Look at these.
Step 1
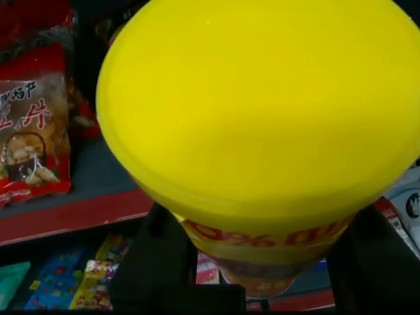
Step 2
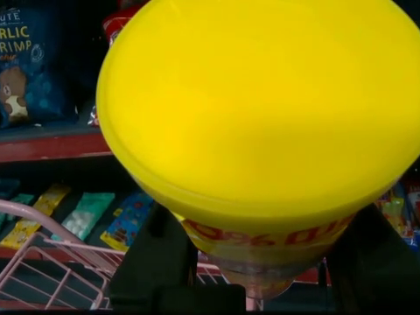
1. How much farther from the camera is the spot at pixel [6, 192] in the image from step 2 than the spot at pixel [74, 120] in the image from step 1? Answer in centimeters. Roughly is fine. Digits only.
70
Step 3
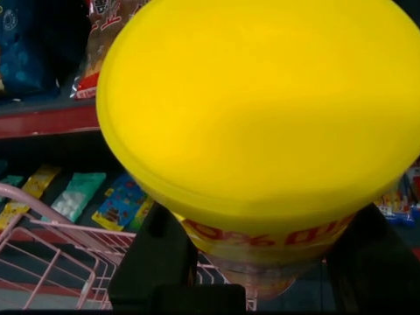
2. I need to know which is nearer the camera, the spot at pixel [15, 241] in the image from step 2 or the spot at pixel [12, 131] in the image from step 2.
spot at pixel [12, 131] in the image from step 2
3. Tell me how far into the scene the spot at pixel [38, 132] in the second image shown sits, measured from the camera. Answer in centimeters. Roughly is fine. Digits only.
58
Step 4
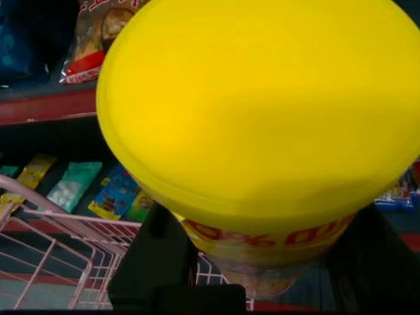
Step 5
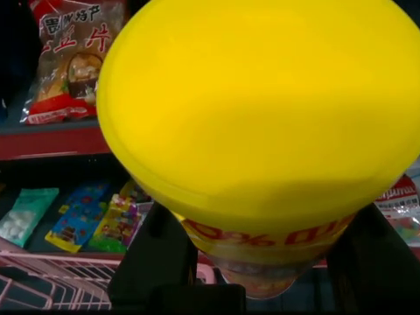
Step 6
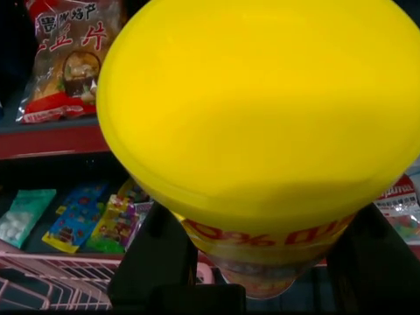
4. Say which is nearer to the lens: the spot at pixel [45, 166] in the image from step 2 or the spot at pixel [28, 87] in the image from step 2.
spot at pixel [28, 87] in the image from step 2
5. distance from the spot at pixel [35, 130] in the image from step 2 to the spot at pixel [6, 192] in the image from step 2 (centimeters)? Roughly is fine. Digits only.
82
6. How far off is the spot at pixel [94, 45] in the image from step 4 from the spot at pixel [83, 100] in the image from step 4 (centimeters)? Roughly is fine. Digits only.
8
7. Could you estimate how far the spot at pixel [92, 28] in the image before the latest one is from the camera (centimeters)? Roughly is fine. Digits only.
47
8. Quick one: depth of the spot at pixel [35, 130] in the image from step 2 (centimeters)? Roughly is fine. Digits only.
59
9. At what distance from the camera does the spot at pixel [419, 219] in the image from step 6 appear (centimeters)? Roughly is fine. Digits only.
61
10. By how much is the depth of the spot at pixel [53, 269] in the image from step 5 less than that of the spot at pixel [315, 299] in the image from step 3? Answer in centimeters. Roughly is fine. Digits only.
30
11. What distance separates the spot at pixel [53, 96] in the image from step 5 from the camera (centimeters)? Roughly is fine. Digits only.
45
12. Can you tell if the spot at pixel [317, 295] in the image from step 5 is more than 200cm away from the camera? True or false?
false
